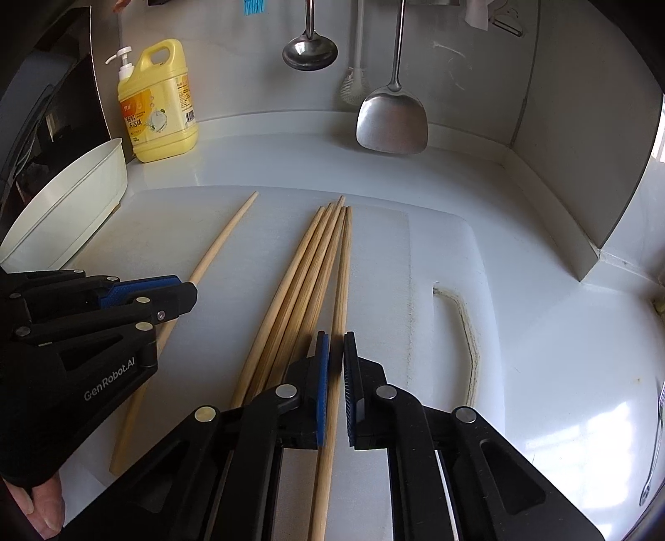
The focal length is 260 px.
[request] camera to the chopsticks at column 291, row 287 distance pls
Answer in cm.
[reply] 15.1
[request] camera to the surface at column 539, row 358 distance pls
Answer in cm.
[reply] 13.4
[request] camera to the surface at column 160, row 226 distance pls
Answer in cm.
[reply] 19.5
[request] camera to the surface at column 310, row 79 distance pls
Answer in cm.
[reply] 30.2
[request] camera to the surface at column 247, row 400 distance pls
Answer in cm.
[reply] 10.8
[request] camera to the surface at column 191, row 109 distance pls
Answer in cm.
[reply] 30.6
